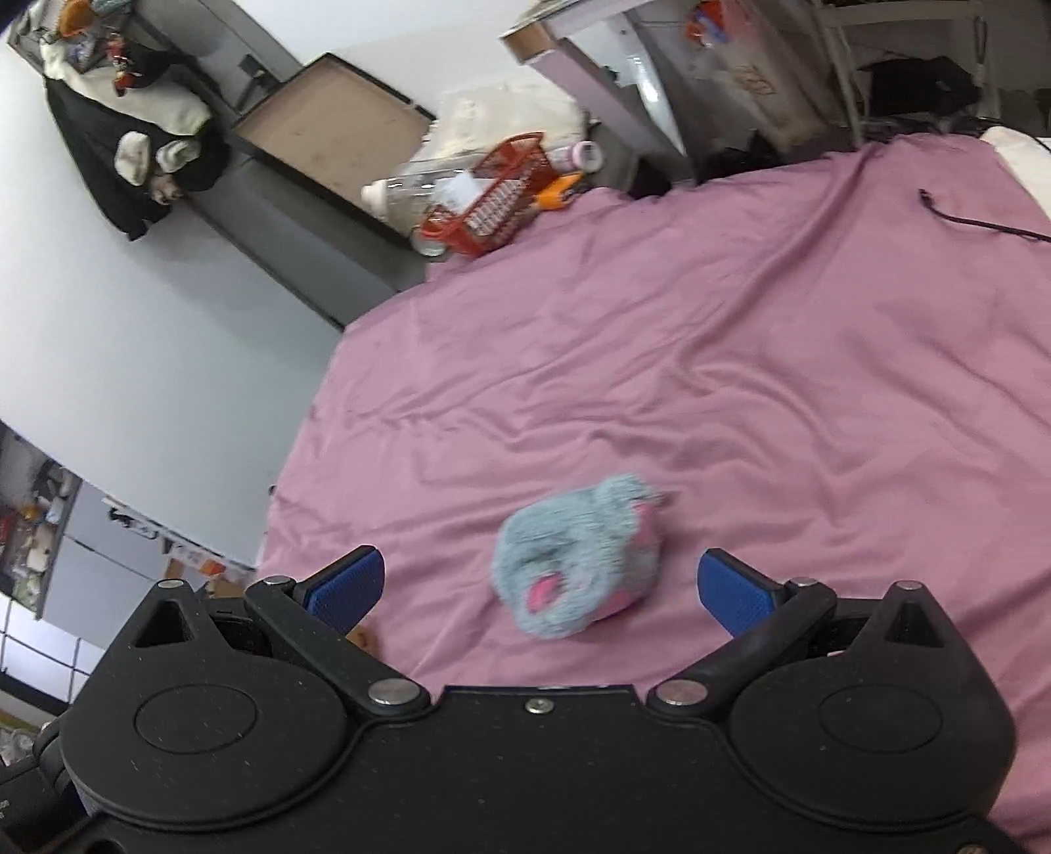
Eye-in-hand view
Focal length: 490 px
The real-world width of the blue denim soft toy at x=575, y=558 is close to 3.7 inches.
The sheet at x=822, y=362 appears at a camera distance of 10.7 inches.
